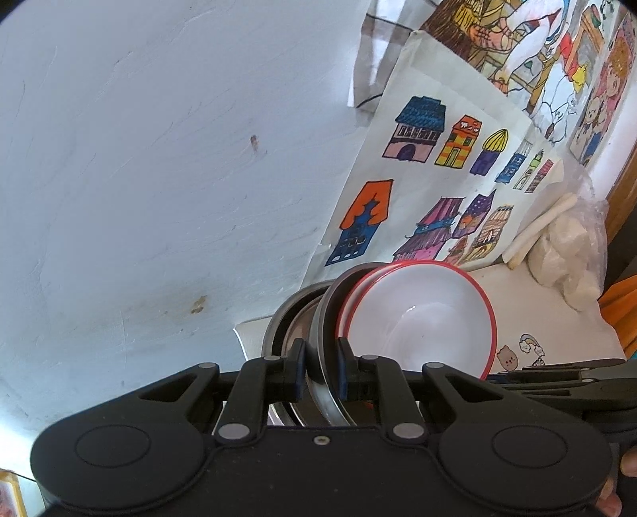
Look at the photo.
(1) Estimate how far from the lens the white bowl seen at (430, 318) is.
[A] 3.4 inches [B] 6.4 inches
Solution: [B] 6.4 inches
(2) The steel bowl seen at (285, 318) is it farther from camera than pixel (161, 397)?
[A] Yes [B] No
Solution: [A] Yes
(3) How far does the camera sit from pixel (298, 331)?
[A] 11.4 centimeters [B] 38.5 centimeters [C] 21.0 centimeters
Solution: [C] 21.0 centimeters
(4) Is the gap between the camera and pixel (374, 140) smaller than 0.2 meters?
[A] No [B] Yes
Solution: [B] Yes
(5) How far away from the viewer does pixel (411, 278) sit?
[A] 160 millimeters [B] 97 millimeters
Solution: [A] 160 millimeters
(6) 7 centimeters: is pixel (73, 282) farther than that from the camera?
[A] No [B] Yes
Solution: [B] Yes
